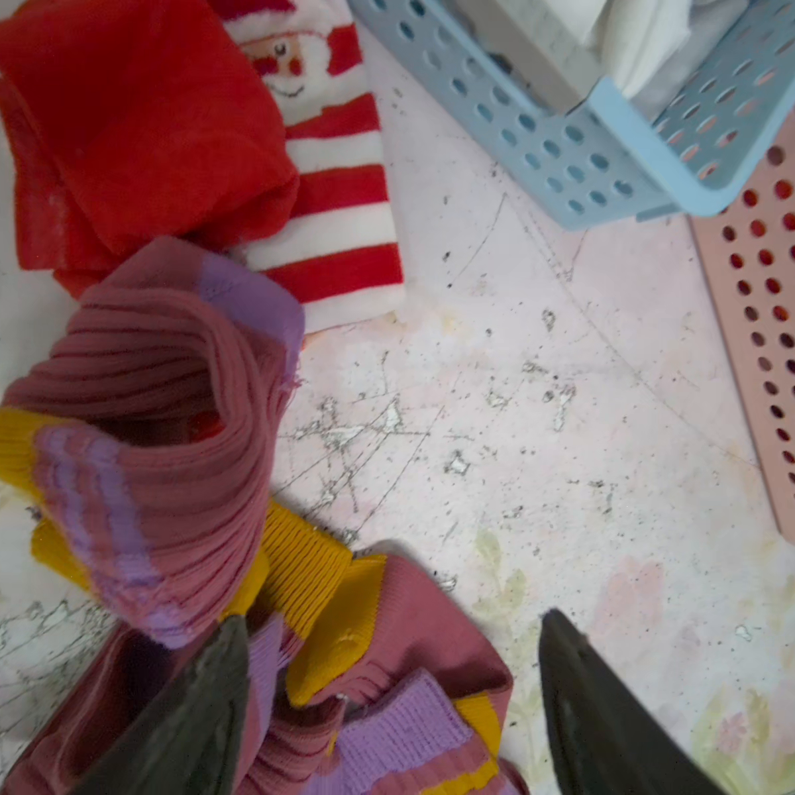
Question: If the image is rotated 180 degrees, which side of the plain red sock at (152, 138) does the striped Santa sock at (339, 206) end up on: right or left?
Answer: left

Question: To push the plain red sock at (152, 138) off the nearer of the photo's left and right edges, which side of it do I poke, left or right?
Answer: right

